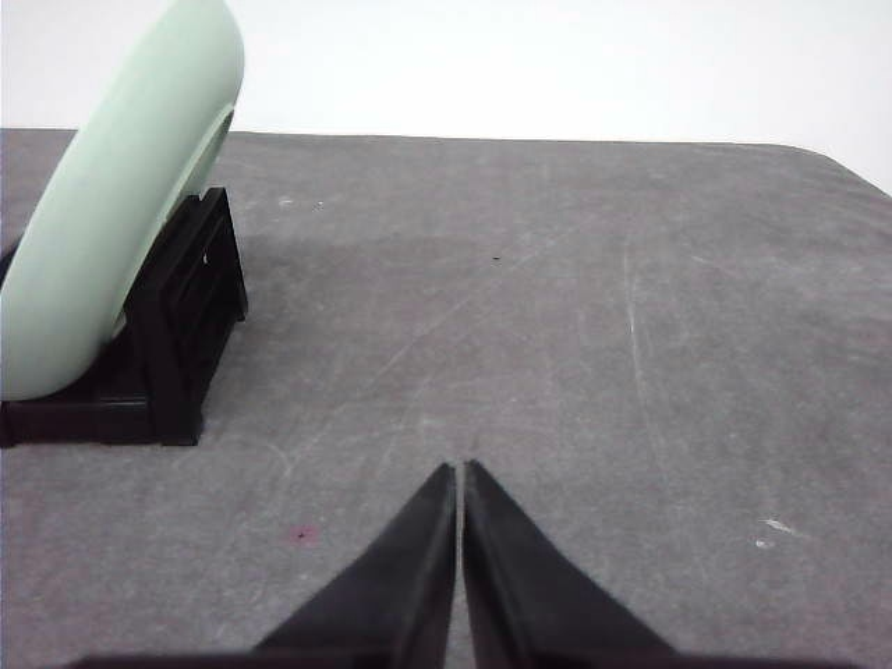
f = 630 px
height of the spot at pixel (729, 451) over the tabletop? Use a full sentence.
The spot at pixel (729, 451) is 0.0 centimetres above the tabletop.
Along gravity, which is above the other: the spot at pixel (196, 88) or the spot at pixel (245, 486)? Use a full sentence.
Of the spot at pixel (196, 88) and the spot at pixel (245, 486), the spot at pixel (196, 88) is higher.
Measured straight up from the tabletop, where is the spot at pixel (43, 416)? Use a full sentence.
Measured up from the tabletop, the spot at pixel (43, 416) is at 1.7 centimetres.
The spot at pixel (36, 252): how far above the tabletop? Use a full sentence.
Relative to the tabletop, the height of the spot at pixel (36, 252) is 11.4 centimetres.
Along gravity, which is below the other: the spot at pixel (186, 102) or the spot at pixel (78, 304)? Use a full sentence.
The one that's lower is the spot at pixel (78, 304).
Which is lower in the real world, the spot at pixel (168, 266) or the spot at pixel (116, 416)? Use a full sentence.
Of the spot at pixel (168, 266) and the spot at pixel (116, 416), the spot at pixel (116, 416) is lower.
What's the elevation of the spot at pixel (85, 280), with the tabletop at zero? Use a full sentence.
Measured up from the tabletop, the spot at pixel (85, 280) is at 10.0 centimetres.
